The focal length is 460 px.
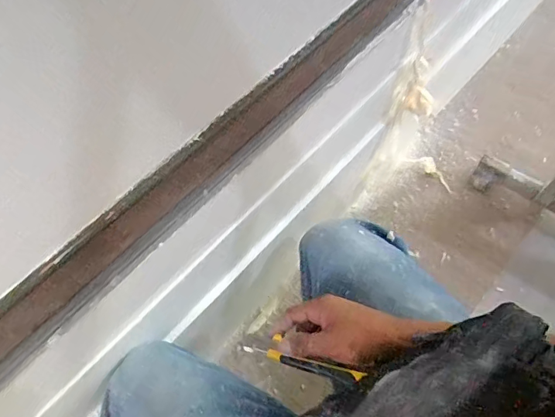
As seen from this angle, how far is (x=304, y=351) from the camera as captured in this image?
1.622 ft

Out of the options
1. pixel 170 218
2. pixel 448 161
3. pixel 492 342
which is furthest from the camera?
pixel 448 161

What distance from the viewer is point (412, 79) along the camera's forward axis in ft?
2.563

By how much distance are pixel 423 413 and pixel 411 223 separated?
63.5 centimetres

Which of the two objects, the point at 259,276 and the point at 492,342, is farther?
the point at 259,276

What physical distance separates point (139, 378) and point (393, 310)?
31.3 cm

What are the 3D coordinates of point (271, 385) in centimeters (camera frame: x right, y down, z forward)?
(-1.1, 30.4, 79.3)

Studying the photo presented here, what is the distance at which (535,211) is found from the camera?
0.886m

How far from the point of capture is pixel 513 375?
32.1 centimetres

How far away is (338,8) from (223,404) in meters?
0.661

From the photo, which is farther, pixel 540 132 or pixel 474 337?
pixel 540 132

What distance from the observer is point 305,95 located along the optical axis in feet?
1.883

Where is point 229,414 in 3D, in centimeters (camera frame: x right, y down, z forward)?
(-5.3, 22.6, 50.5)

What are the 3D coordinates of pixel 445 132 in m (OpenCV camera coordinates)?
(0.376, -0.171, 1.031)

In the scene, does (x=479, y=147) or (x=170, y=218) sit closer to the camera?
(x=170, y=218)

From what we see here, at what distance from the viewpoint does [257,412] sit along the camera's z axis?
1.699 feet

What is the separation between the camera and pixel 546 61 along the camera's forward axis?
46.27 inches

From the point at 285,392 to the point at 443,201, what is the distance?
488 millimetres

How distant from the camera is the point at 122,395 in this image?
53.9 cm

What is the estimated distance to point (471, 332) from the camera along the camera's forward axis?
0.370 metres

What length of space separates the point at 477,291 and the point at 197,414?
0.565 meters

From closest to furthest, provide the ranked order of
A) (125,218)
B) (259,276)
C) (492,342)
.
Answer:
(492,342) < (125,218) < (259,276)

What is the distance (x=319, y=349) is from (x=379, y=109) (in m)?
0.509
